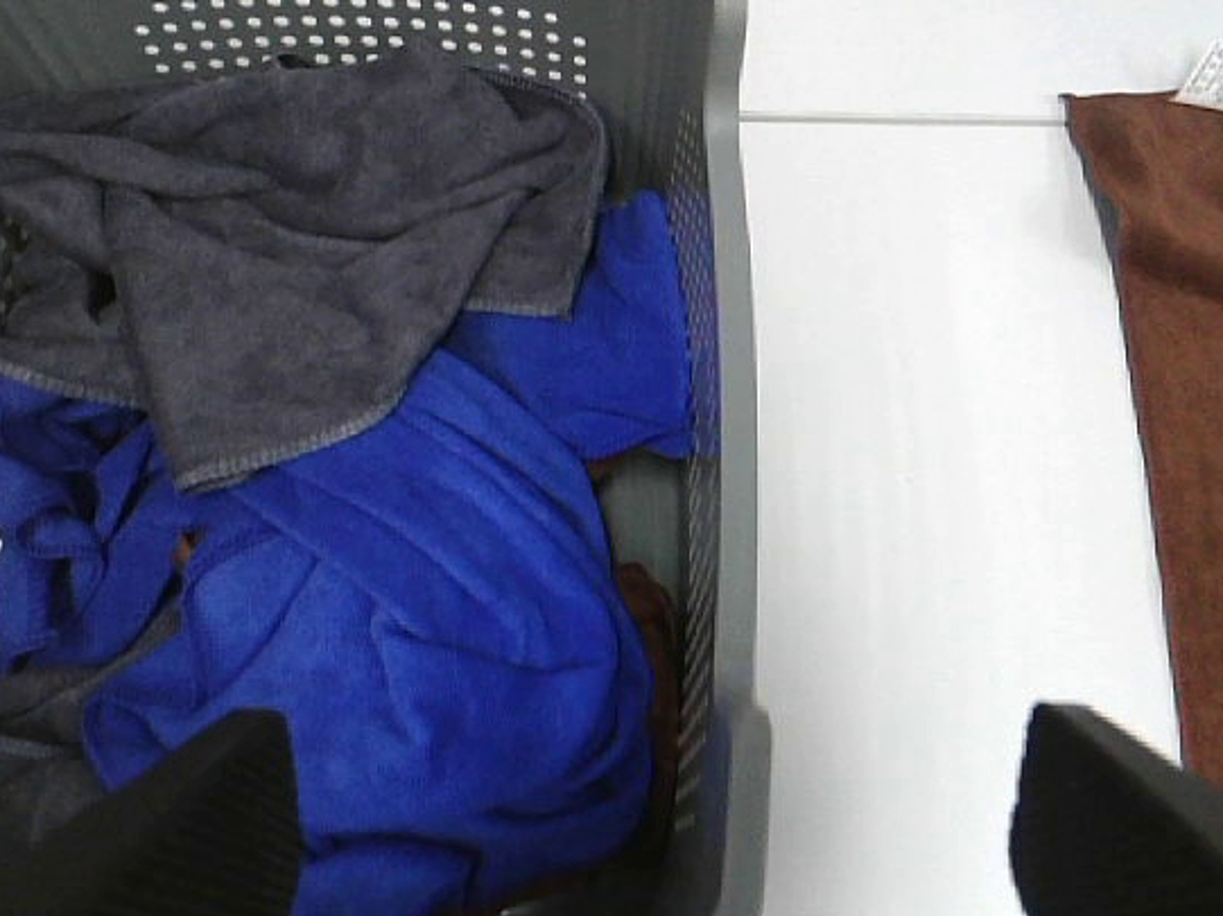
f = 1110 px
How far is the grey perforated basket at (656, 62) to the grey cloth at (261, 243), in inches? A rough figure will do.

7

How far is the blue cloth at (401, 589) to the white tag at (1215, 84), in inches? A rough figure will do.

18

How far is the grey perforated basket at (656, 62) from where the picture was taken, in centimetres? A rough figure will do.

40

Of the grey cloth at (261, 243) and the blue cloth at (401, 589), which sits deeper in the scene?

grey cloth

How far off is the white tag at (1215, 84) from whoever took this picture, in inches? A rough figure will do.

22

